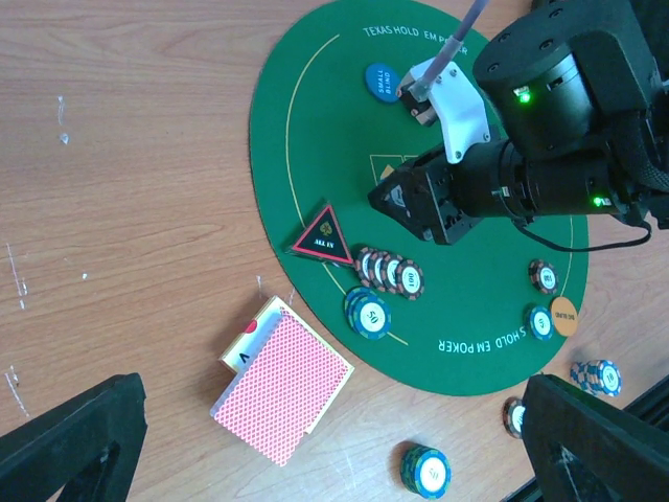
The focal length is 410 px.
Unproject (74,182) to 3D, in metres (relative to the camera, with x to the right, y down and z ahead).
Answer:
(-0.191, -0.053, 0.303)

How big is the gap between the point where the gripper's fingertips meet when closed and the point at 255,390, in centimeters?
21.6

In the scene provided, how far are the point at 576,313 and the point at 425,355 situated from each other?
0.823 ft

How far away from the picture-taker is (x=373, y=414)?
1.200 ft

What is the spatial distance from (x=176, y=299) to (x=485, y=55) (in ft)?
0.876

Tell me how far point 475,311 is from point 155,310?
32.2 cm

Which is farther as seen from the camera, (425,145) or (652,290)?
(652,290)

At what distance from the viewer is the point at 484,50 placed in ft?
0.746

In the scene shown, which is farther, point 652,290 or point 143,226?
point 652,290

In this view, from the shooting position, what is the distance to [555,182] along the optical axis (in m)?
0.246

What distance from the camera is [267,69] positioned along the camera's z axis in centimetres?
39.9

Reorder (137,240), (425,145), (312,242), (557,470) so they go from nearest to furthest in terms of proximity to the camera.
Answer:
(557,470)
(137,240)
(312,242)
(425,145)

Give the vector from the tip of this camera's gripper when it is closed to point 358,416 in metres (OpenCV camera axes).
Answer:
(0.023, 0.110, 0.263)

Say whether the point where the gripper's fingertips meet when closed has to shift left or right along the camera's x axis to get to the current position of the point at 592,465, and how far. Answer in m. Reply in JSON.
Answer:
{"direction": "right", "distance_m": 0.045}

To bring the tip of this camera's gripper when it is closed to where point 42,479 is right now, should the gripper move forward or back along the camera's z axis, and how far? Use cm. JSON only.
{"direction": "back", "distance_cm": 3.2}

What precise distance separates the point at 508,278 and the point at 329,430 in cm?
27.7

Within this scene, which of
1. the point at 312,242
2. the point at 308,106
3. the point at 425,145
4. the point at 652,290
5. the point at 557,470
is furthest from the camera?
the point at 652,290

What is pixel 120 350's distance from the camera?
0.290 m

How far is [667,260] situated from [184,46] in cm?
76.4

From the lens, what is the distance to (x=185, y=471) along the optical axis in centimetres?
29.0

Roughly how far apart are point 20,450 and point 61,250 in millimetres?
273

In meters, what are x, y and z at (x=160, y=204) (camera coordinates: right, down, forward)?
(-0.136, -0.039, 0.327)

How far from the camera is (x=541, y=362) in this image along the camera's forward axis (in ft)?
1.549

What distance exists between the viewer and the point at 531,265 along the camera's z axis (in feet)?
1.643

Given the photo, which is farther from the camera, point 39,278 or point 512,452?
point 512,452

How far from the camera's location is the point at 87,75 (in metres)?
0.325

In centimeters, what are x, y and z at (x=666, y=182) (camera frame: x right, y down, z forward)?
(16.8, -3.5, 20.3)
